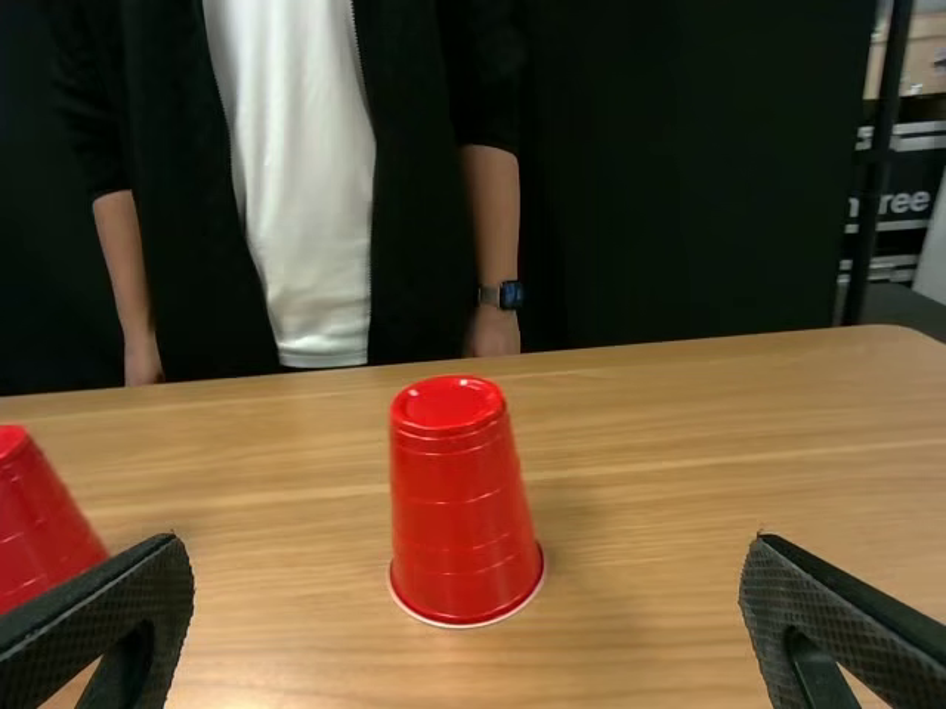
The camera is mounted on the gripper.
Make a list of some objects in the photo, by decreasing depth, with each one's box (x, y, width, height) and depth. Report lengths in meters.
1. black smartwatch: [479, 281, 46, 31]; 0.694 m
2. red plastic cup: [0, 425, 108, 188]; 0.312 m
3. red plastic cup: [389, 375, 155, 253]; 0.300 m

